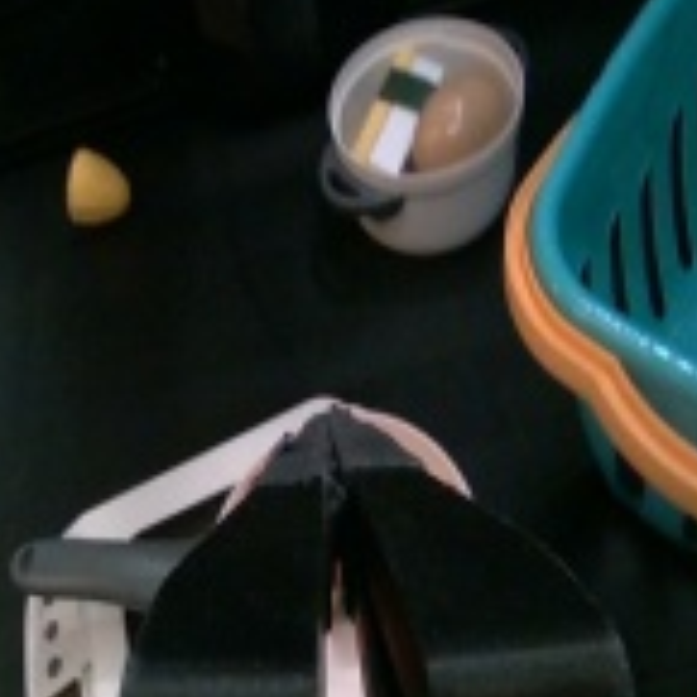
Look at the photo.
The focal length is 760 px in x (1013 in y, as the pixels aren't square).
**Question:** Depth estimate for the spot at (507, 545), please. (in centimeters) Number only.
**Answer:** 9.3

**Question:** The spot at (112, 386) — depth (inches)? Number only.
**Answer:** 17.8

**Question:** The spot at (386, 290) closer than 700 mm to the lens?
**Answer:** Yes

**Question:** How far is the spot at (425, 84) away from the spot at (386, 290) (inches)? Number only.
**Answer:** 4.8

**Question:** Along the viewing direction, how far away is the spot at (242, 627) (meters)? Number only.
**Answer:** 0.079

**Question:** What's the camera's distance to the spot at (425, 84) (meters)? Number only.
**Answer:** 0.515

